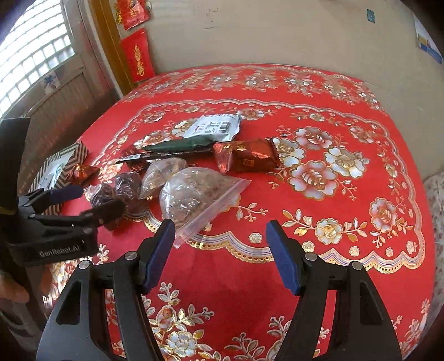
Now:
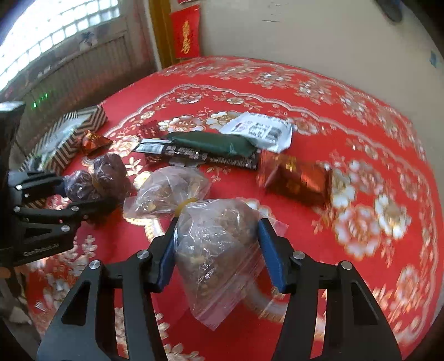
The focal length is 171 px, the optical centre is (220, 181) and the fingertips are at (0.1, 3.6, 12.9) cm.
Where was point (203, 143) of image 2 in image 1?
[172, 148]
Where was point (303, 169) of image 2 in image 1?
[251, 146]
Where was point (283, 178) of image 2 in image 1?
[239, 158]
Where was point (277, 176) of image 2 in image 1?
[234, 158]
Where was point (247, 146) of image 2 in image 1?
[206, 141]
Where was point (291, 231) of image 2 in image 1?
[253, 192]
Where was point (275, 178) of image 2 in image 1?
[233, 161]
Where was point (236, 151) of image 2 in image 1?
[197, 144]
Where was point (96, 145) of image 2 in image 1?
[87, 174]
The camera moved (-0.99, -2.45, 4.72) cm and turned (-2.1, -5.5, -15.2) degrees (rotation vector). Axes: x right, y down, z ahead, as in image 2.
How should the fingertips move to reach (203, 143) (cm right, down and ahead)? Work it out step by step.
Match in image 1: (172, 148)
Lens distortion: too large to triangulate
Depth by eye ~ 16.5 cm
Right of the camera = (x - centre x) * depth / focal length = (203 - 220) * 16.5 / 171 = -1.6 cm
Down from the camera = (y - centre y) * depth / focal length = (143 - 181) * 16.5 / 171 = -3.7 cm
From the fingertips = (right, down, depth) - fingertips = (-1.6, -3.7, 16.5) - (0.1, 3.6, 12.9) = (-1.7, -7.3, 3.6) cm
Between the fingers? no
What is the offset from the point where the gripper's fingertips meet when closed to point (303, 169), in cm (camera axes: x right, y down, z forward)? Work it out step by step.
Match in image 1: (251, 146)
Lens distortion: too large to triangulate
Depth by eye ~ 13.2 cm
Right of the camera ~ 7.0 cm
Down from the camera ~ -1.1 cm
From the fingertips = (right, down, depth) - fingertips = (7.0, -1.1, 13.2) - (0.1, 3.6, 12.9) = (6.9, -4.7, 0.3) cm
Between the fingers? no
